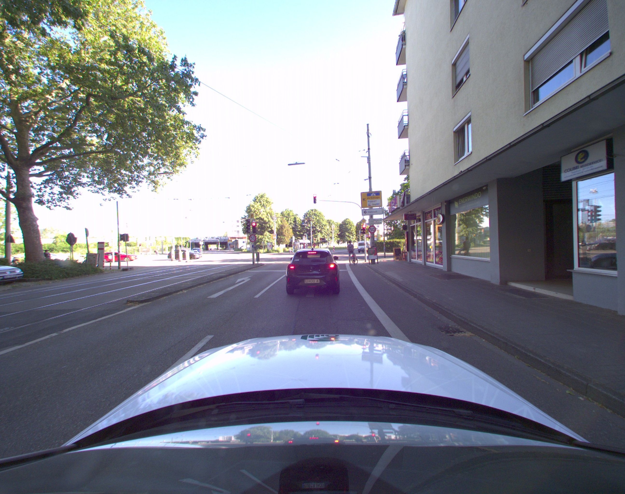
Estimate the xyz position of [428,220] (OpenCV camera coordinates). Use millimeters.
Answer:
(6222, -1356, 12988)

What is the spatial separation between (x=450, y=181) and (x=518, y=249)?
2.80 metres

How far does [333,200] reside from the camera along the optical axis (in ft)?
68.6

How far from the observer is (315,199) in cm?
2075

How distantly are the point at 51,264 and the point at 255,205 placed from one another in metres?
44.2

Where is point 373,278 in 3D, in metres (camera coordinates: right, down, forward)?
(2.53, 1.44, 10.35)

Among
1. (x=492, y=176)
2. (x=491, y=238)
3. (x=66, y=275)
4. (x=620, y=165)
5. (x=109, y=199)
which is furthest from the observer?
(x=109, y=199)

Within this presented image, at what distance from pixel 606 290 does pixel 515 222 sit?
3115 millimetres

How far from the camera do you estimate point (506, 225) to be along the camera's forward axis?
7020 millimetres

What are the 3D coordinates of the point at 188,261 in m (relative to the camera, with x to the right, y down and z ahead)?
(-15.07, 1.80, 27.37)

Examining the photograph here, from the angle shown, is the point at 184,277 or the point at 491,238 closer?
the point at 491,238

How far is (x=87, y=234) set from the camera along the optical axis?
1607cm

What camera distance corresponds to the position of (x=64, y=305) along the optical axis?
6.33m

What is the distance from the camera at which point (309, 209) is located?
7581cm

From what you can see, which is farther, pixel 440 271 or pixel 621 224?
pixel 440 271

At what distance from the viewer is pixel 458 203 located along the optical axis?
380 inches

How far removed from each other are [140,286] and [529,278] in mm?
13733

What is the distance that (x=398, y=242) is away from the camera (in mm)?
36205

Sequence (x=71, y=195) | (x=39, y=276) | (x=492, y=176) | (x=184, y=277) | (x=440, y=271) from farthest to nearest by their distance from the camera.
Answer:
1. (x=71, y=195)
2. (x=39, y=276)
3. (x=184, y=277)
4. (x=440, y=271)
5. (x=492, y=176)

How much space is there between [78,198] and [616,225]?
29178 mm

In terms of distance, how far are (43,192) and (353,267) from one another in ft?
75.8

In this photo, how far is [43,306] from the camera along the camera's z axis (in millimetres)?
6344
